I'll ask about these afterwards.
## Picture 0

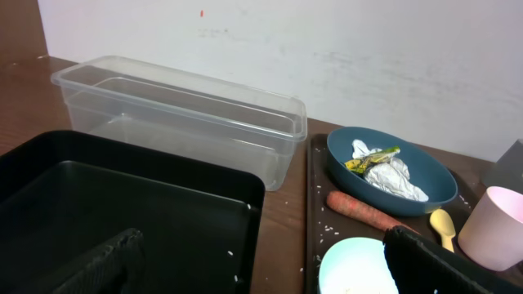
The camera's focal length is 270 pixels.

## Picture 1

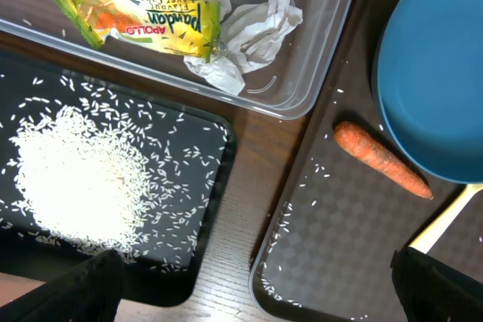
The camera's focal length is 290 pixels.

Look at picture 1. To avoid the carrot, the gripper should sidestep left.
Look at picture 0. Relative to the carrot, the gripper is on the left.
